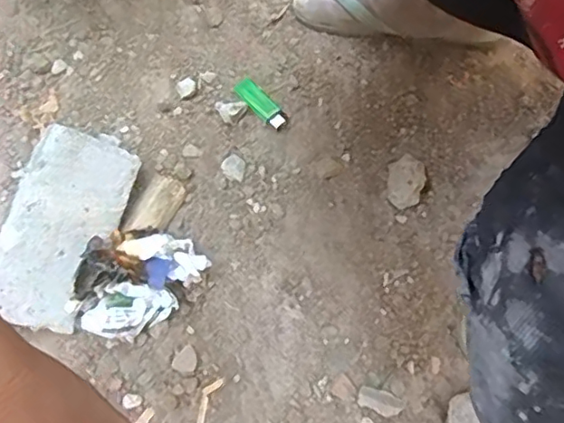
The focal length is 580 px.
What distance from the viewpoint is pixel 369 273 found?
2.043 ft

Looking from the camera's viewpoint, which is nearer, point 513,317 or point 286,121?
point 513,317

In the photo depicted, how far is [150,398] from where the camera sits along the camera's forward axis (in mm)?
594

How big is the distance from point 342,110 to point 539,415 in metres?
0.515

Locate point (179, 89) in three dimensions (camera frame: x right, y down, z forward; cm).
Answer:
(-12.4, -15.1, 69.7)

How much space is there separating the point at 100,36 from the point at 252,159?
268mm

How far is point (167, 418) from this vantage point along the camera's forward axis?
23.17 inches

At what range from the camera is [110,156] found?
617mm

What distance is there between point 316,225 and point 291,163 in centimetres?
8.2

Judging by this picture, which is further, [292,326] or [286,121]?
[286,121]

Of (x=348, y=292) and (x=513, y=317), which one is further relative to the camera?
(x=348, y=292)

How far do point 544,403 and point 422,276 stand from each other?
0.412 metres

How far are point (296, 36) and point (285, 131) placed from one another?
13.9cm

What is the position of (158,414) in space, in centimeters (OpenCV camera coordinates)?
(-12.1, 19.8, 59.0)

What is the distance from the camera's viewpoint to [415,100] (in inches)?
27.42

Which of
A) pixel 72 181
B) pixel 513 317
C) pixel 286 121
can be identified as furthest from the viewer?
pixel 286 121

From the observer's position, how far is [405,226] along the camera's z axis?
0.635 m

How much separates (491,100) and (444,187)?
0.466 ft

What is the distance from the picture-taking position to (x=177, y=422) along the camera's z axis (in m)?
0.587

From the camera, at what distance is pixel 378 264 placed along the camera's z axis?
0.625 meters

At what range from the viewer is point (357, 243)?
24.81 inches

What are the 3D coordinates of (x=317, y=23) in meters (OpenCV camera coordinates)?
(0.046, -0.242, 0.722)

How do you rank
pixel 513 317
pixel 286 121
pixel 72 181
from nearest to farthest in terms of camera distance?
pixel 513 317 → pixel 72 181 → pixel 286 121
